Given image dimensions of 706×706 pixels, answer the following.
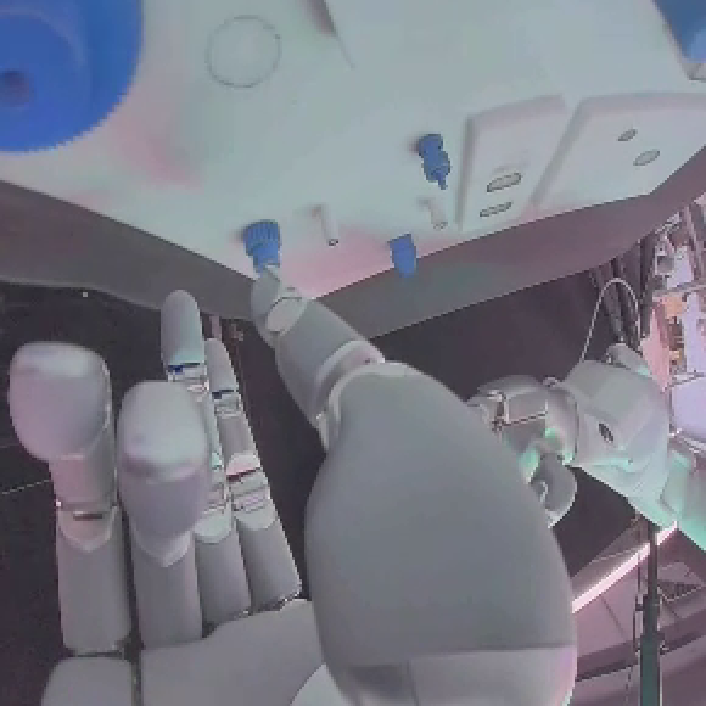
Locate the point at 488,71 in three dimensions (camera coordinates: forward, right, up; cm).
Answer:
(12.1, 6.0, 9.8)

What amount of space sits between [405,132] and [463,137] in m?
0.04

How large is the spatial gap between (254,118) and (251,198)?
0.05 metres

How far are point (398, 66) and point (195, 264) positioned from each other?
0.16 metres

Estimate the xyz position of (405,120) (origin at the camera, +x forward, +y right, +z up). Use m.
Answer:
(0.145, 0.027, 0.089)

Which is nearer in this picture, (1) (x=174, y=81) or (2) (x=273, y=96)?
(1) (x=174, y=81)

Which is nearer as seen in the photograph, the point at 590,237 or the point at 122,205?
the point at 122,205

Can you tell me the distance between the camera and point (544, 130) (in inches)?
6.26

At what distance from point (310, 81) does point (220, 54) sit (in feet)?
0.12

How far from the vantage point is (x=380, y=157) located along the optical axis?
0.17 m

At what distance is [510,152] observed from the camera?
17.2cm

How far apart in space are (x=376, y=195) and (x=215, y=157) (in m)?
0.10

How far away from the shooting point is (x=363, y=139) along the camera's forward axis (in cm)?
15.1

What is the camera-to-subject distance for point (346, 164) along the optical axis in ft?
0.55

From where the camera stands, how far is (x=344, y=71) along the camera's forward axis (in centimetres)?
11.0

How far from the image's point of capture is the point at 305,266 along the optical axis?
0.28 meters

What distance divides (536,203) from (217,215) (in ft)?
0.79

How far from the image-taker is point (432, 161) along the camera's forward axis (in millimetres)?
162

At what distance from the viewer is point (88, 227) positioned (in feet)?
0.42

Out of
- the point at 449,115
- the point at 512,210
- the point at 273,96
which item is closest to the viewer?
the point at 273,96

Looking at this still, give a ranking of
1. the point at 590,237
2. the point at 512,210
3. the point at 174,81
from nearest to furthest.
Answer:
the point at 174,81, the point at 512,210, the point at 590,237

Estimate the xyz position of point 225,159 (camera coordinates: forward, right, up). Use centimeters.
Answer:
(13.2, -5.4, 7.1)

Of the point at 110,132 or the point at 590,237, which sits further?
the point at 590,237
